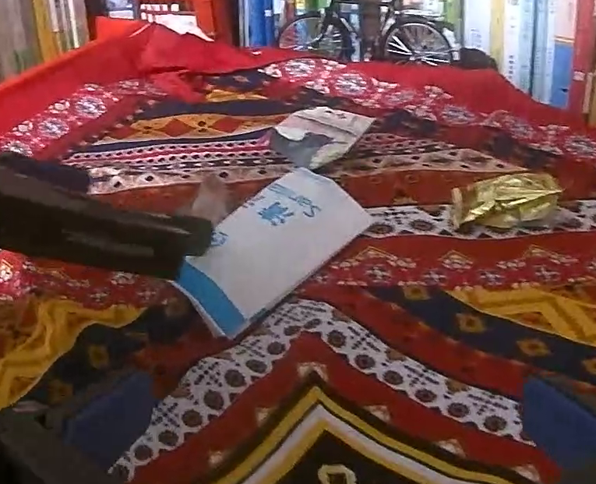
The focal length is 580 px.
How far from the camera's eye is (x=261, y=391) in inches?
9.54

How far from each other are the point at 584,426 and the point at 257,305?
7.98 inches

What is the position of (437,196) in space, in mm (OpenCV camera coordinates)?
(86, -28, 351)

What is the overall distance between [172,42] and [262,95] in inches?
4.74

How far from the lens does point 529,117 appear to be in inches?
16.76

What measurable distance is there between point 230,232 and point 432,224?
0.12 metres

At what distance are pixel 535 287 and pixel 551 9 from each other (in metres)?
0.27

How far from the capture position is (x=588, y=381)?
22.5 centimetres

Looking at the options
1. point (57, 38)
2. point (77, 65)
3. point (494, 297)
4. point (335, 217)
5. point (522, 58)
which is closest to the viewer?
point (494, 297)

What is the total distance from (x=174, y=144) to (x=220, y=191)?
0.13m

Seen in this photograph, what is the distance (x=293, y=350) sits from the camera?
0.849 feet

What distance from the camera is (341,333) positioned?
10.42 inches

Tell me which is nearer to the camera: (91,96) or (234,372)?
(234,372)

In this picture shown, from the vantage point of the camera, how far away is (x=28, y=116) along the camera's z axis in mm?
474

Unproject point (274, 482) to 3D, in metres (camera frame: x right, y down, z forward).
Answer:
(-0.010, 0.092, 0.209)

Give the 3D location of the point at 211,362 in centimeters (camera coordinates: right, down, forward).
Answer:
(-3.9, 5.4, 25.7)

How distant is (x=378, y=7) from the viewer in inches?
19.58

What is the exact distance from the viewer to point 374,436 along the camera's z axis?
0.22 meters

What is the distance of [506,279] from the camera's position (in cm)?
28.6

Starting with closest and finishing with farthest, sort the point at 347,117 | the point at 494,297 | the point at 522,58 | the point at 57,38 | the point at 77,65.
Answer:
the point at 494,297 < the point at 347,117 < the point at 522,58 < the point at 77,65 < the point at 57,38

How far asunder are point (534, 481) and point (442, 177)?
22.0cm

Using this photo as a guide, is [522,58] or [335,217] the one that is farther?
[522,58]

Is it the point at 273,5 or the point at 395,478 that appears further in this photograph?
the point at 273,5
